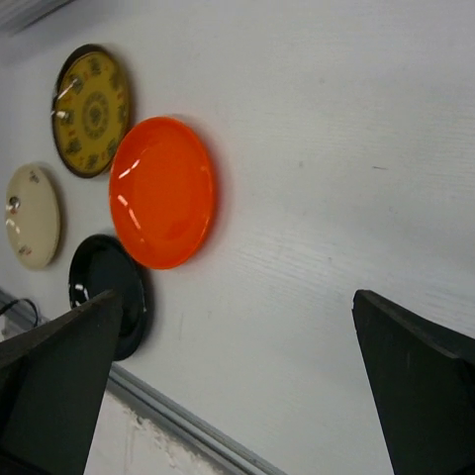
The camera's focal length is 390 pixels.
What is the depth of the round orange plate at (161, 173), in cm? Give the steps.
Real size ≈ 14.7 cm
Opposite edges: (161, 117), (161, 268)
Apparent size = 268 - 117 = 151 px
Depth = focal length × real size / apparent size = 390 × 14.7 / 151 = 38.0 cm
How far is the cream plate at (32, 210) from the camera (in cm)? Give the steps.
Real size ≈ 14.8 cm
Opposite edges: (32, 164), (32, 268)
Apparent size = 268 - 164 = 104 px
Depth = focal length × real size / apparent size = 390 × 14.8 / 104 = 55.5 cm
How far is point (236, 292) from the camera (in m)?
0.35
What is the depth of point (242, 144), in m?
0.34
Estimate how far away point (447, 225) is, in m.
0.25
